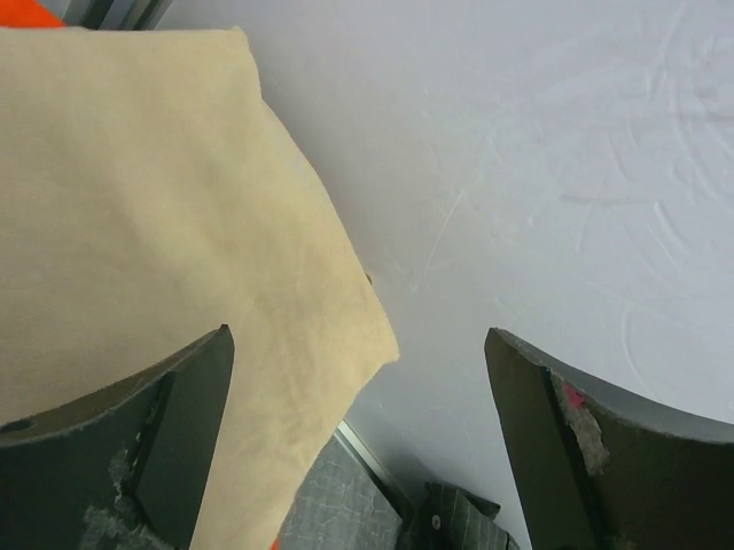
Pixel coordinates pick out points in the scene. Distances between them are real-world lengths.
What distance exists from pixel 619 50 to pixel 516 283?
12.4 centimetres

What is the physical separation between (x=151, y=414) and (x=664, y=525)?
9.2cm

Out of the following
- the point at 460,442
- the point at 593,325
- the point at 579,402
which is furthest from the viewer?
the point at 460,442

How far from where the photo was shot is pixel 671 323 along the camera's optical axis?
0.23m

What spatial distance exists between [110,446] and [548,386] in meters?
0.09

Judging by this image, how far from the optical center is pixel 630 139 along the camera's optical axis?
7.69 inches

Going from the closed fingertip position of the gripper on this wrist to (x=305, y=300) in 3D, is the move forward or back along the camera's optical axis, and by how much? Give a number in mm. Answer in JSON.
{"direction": "forward", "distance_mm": 82}

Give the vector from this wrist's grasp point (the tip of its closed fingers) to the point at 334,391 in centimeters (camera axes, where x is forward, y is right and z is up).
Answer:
(8.6, -1.4, -4.0)

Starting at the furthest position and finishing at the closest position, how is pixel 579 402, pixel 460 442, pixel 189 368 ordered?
pixel 460 442 → pixel 189 368 → pixel 579 402

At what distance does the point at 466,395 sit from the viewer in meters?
0.32

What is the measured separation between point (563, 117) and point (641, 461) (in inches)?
6.90

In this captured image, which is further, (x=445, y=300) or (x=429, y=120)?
(x=445, y=300)

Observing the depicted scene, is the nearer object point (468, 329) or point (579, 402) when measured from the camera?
point (579, 402)

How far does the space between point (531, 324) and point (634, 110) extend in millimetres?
127

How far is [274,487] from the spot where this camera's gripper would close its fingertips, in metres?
0.09

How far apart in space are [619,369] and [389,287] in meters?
0.14

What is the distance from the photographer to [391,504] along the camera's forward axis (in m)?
0.36

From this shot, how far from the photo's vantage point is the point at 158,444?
9.4 centimetres

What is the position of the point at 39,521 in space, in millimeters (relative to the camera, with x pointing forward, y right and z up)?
(61, -45, -34)

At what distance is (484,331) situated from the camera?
0.28 meters

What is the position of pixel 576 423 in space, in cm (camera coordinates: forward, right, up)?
(8.7, 4.1, -2.9)

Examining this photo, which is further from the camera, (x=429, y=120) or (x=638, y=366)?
(x=638, y=366)

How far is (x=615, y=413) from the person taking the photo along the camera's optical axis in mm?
78

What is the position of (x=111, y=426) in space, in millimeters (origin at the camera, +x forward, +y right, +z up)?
(77, -44, -26)

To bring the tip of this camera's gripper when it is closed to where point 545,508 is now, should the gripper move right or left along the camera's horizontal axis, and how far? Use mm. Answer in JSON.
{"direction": "right", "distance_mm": 44}

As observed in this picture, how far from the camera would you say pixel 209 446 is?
125 millimetres

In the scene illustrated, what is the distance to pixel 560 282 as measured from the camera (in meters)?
0.24
